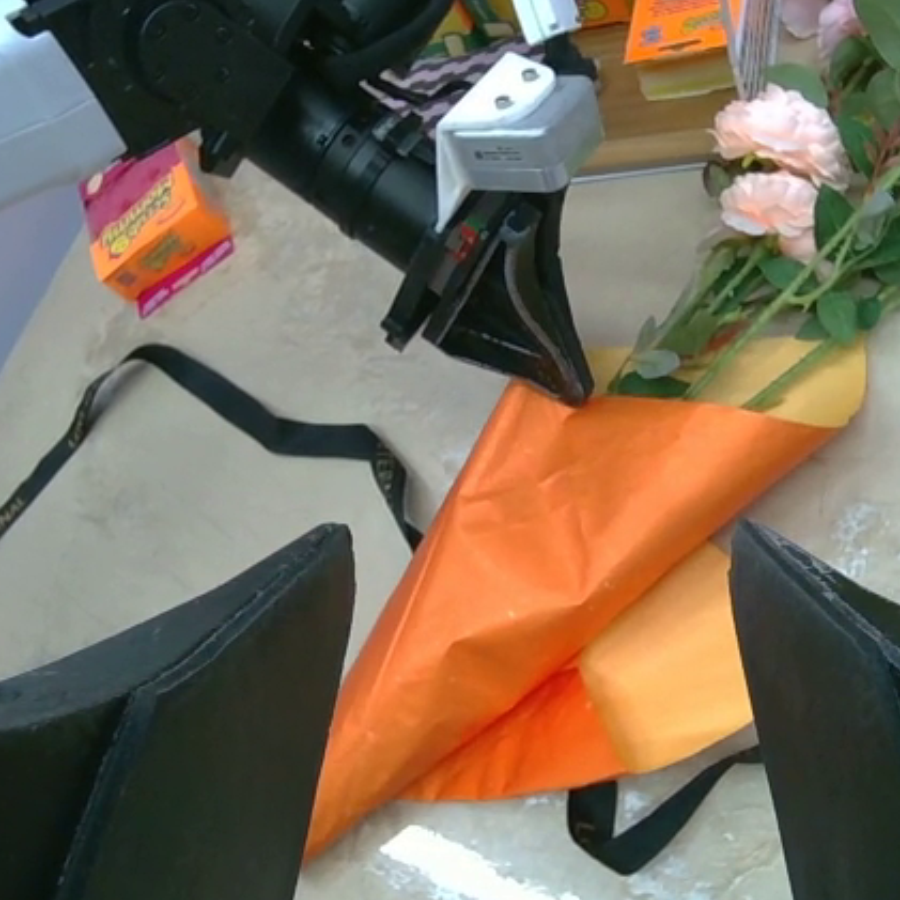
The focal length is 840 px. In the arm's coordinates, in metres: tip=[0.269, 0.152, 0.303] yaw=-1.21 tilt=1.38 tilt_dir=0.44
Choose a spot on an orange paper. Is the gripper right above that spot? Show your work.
Orange paper: at (565, 567)
Going straight down, the gripper lands at: (787, 748)
Offset right in the picture ≈ -0.083 m
Offset up in the picture ≈ 0.076 m
Picture right, in the arm's axes = (cos(yaw), sin(yaw)) = (cos(-1.21), sin(-1.21)) = (0.353, -0.936)
Picture up, in the arm's axes = (-sin(yaw), cos(yaw)) = (0.936, 0.353)
Move = offset right · picture right + offset up · picture up = -0.083 · (0.353, -0.936) + 0.076 · (0.936, 0.353) = (0.042, 0.105) m
New position = tip + move = (0.269, 0.152) + (0.042, 0.105) = (0.311, 0.257) m
Length of the move = √(0.042² + 0.105²) = 0.113 m
Lined up (within 0.02 m)? 0.113 ≥ 0.02, so no
